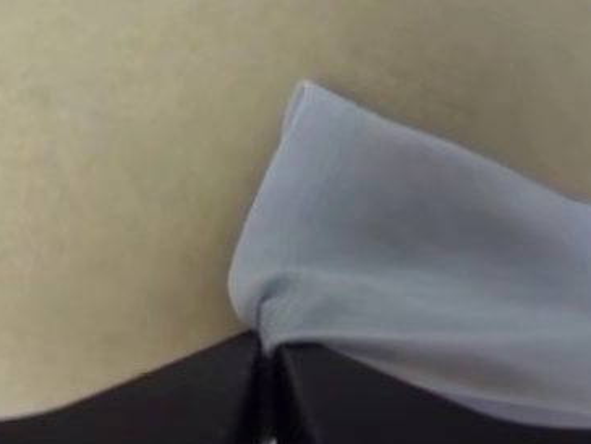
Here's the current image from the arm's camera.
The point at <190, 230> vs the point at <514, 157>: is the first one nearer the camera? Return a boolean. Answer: True
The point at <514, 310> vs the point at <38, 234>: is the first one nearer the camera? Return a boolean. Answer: False
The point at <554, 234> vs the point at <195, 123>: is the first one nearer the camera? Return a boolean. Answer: False
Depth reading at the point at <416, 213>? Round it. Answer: ~18cm.
